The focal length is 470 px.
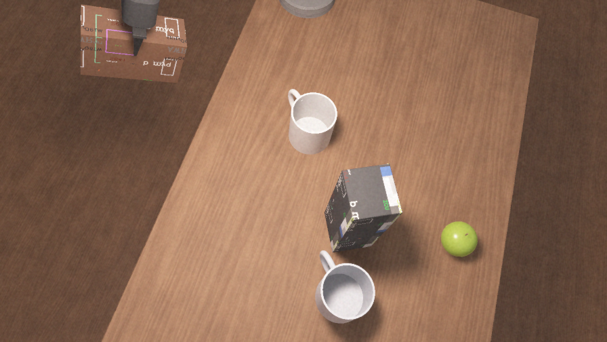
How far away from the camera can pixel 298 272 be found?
84.5 cm

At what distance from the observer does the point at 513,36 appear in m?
1.079

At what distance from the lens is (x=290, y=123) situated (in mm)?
878

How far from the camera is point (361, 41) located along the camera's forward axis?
3.417ft

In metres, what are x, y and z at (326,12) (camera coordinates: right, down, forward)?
(0.052, -0.353, 1.056)

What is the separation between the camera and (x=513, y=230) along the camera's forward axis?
1.845 meters

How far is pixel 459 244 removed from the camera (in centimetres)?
83.2

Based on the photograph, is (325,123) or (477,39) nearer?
(325,123)

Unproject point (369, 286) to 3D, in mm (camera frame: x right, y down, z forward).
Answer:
(109, 190, 778)

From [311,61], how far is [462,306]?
570mm

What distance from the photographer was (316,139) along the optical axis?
0.868m

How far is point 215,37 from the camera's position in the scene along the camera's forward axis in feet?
6.774

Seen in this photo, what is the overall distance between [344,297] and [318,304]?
0.057 m

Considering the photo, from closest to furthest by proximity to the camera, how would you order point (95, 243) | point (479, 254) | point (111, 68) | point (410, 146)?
point (111, 68), point (479, 254), point (410, 146), point (95, 243)

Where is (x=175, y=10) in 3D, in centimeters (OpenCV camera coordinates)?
(-56.7, -71.1, 210.1)

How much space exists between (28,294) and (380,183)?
1.462 metres

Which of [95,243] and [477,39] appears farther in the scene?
[95,243]

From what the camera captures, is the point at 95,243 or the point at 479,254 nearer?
the point at 479,254

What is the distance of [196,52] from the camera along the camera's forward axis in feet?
6.657

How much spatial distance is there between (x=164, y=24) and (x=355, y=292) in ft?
1.877

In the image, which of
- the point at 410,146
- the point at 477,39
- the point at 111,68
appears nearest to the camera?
the point at 111,68

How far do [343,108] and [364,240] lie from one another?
11.75 inches

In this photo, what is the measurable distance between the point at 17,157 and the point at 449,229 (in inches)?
65.12
